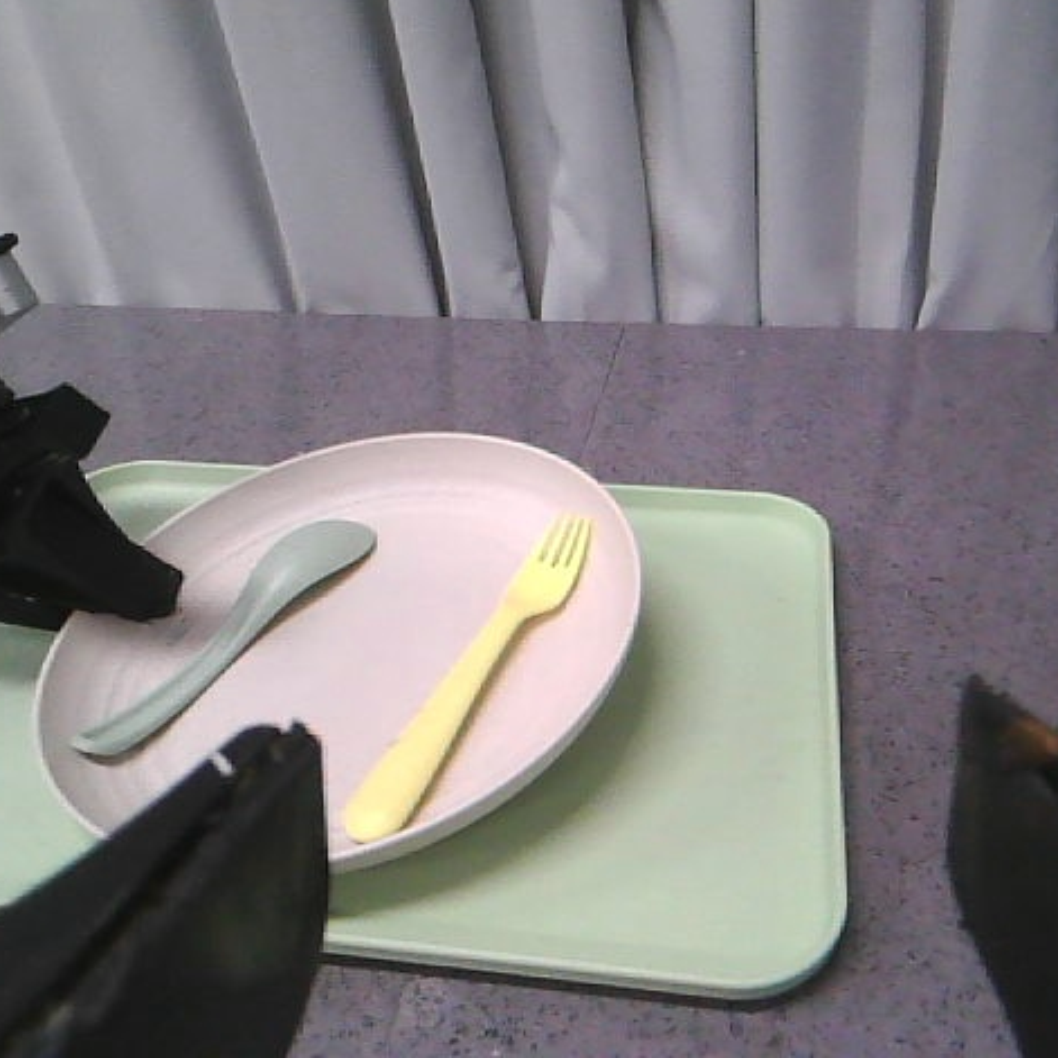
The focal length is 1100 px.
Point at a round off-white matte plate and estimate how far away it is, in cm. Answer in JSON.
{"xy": [459, 506], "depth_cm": 51.4}
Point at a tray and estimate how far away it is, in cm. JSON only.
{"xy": [668, 861], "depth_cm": 35.9}
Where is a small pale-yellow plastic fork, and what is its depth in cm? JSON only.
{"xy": [382, 805], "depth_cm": 37.4}
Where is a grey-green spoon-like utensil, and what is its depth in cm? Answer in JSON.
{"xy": [324, 546], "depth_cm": 49.6}
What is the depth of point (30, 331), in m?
0.774
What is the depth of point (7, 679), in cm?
45.1
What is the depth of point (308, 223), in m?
0.756
